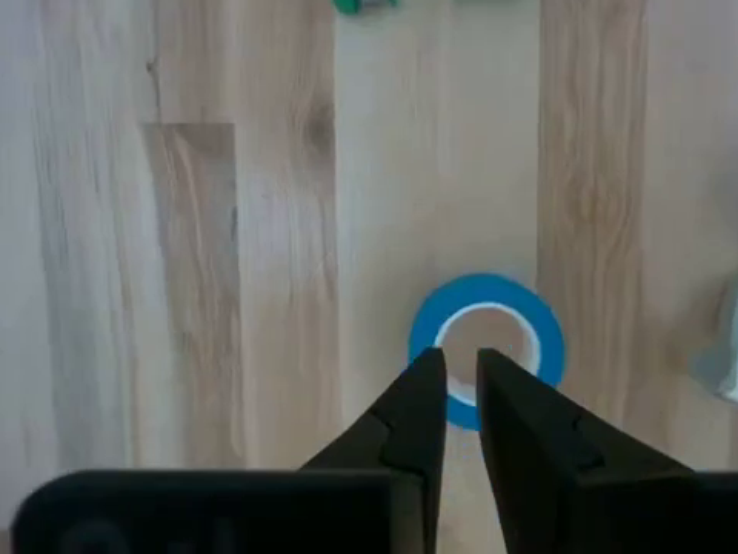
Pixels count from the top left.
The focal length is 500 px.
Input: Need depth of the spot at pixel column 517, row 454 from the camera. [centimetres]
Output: I'd say 7.4 cm.
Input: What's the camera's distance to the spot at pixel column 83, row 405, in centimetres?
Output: Somewhere near 23.8 cm.
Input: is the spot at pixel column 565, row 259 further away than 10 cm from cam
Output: Yes
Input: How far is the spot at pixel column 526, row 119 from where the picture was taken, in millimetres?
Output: Around 209 mm.
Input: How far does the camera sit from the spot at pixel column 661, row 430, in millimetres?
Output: It's about 214 mm away.
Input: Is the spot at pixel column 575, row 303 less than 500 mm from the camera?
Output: Yes
